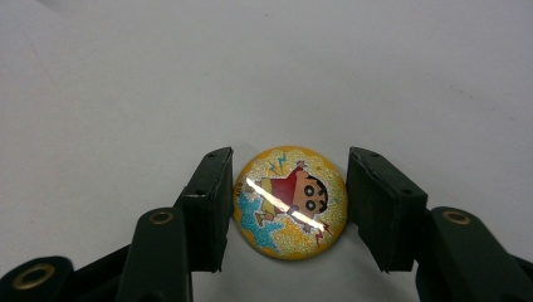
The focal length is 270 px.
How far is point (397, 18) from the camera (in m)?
0.153
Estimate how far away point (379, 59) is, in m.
0.140
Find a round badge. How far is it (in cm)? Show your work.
Position in the image: (289, 193)
Endpoints: (290, 146), (290, 259)
Span in pixels = 259 - 146 = 113 px
Actual span: about 4.1 cm
Distance = focal length * actual span / span in pixels = 270 * 4.1 / 113 = 9.8 cm
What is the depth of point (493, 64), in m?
0.139
